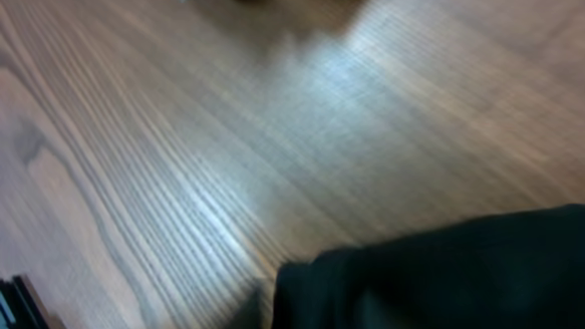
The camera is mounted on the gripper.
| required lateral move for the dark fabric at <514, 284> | right |
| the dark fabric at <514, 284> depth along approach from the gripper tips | 0.051 meters |
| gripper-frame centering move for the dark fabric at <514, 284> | right 0.096 meters, then down 0.044 meters |
